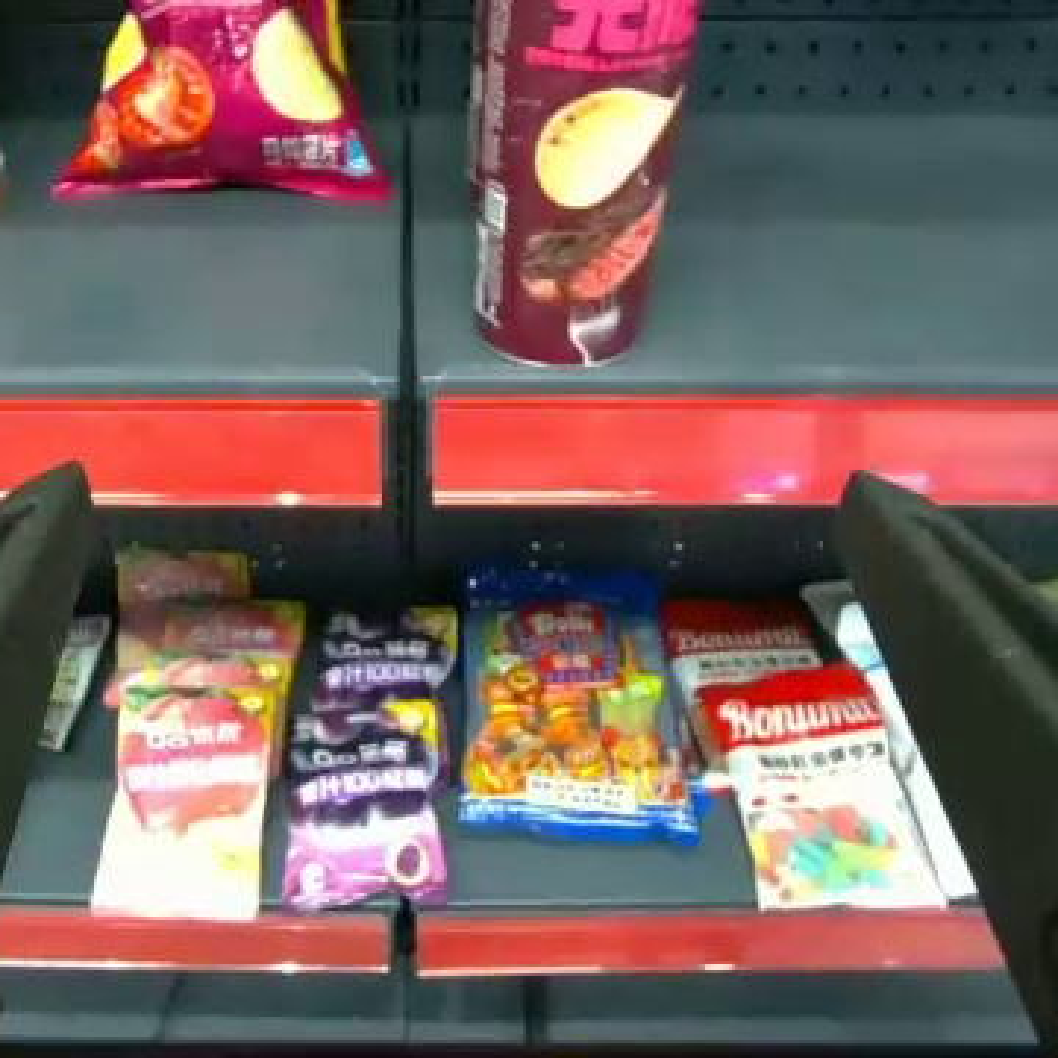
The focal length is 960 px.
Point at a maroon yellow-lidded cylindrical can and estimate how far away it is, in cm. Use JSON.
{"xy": [586, 57], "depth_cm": 28.8}
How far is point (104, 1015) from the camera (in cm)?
95.3
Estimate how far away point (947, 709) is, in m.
0.099
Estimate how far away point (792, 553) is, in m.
0.810
